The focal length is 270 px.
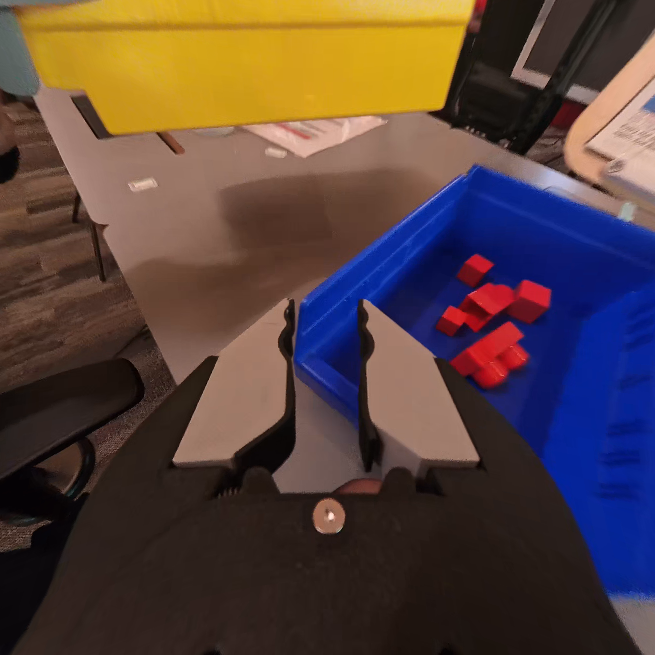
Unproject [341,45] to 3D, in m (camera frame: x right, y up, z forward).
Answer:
(0.010, 0.200, 0.195)

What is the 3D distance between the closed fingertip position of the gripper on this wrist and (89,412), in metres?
0.294

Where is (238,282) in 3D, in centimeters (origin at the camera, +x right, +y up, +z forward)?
(-10.2, 5.2, 31.6)

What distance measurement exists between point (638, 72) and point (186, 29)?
426 millimetres

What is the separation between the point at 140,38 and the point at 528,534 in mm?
280

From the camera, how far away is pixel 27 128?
214.2 cm

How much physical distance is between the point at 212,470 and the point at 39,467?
1.175 m

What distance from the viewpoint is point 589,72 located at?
56.8 centimetres

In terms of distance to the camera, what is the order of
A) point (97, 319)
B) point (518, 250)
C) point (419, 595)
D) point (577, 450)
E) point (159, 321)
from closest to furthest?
point (419, 595)
point (577, 450)
point (159, 321)
point (518, 250)
point (97, 319)

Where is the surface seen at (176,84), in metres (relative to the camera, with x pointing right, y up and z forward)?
(-0.101, 0.162, 0.183)

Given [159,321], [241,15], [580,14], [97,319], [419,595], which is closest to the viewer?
[419,595]

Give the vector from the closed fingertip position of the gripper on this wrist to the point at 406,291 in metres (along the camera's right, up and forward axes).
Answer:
(0.093, 0.027, 0.170)

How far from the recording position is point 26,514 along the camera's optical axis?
0.351 metres

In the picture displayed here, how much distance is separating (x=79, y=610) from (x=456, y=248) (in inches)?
16.13

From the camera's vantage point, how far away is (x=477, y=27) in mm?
1827

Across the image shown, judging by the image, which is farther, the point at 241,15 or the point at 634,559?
the point at 241,15

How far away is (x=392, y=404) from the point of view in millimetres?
76

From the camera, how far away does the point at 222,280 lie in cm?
31.5

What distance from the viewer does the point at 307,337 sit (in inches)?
7.76

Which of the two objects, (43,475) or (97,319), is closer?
(43,475)

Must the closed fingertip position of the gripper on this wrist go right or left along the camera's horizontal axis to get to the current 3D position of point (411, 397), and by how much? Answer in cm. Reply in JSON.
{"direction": "right", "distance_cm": 2.4}

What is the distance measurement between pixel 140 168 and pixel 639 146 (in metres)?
0.648

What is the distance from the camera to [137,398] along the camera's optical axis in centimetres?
30.3

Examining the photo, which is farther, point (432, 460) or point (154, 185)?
point (154, 185)

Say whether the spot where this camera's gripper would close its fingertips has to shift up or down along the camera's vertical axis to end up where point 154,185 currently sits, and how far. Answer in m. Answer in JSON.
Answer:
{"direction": "up", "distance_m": 0.202}

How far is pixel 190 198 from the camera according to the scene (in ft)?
1.333

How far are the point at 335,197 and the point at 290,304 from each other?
36.9 centimetres
